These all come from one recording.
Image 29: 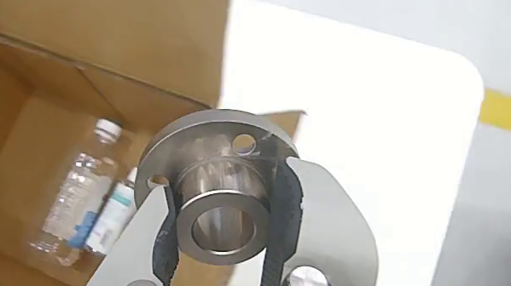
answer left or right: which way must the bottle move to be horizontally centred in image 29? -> Right.
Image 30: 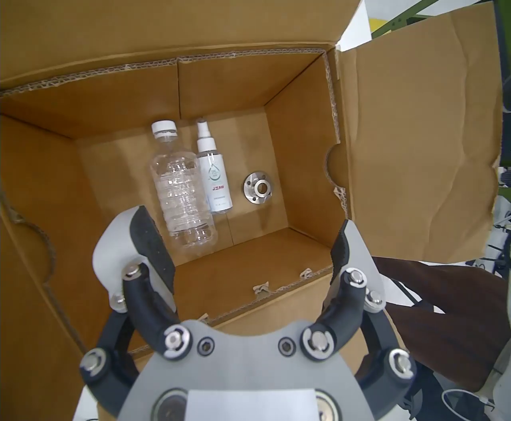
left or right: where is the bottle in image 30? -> Left.
